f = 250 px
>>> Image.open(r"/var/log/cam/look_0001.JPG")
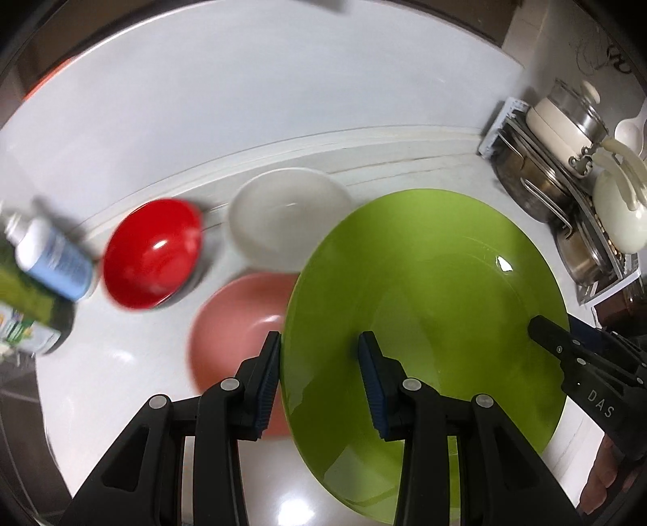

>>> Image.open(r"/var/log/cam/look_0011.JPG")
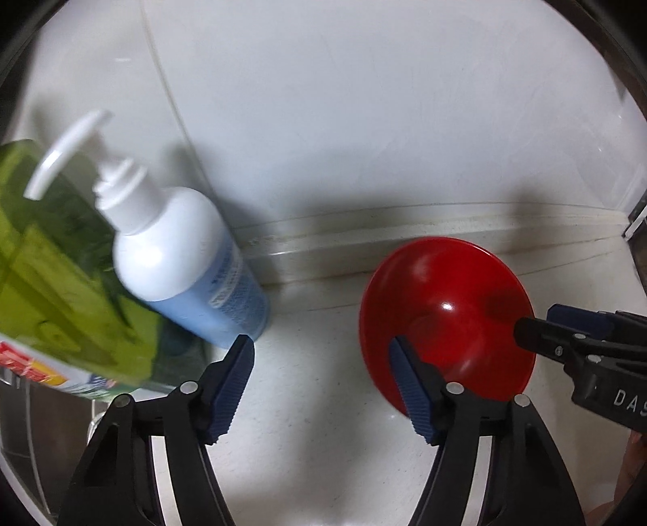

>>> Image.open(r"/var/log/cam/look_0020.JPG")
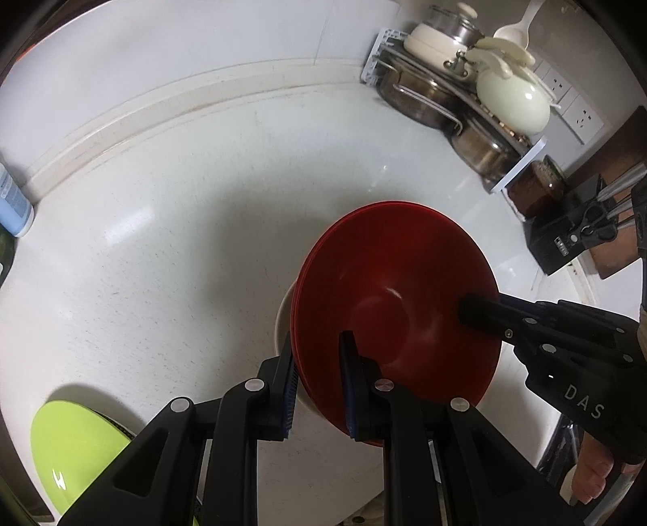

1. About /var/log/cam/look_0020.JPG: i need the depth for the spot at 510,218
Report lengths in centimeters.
37 cm
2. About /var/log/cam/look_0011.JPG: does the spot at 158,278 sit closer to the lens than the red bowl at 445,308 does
yes
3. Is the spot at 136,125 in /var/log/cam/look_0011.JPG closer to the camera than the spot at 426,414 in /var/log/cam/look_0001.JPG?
no
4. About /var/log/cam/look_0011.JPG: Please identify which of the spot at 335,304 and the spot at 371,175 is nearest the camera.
the spot at 371,175
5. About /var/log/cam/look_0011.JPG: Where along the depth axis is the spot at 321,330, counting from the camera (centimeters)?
18 cm
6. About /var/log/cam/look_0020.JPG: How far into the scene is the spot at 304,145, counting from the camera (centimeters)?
30 cm
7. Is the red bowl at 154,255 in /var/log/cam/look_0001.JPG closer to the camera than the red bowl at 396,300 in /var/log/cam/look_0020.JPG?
no
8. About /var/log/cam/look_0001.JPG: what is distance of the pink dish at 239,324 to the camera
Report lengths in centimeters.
21 cm
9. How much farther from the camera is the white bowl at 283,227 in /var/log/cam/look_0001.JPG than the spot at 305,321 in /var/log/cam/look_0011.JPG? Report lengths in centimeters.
10 cm
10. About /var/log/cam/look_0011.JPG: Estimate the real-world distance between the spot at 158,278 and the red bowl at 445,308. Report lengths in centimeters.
17 cm
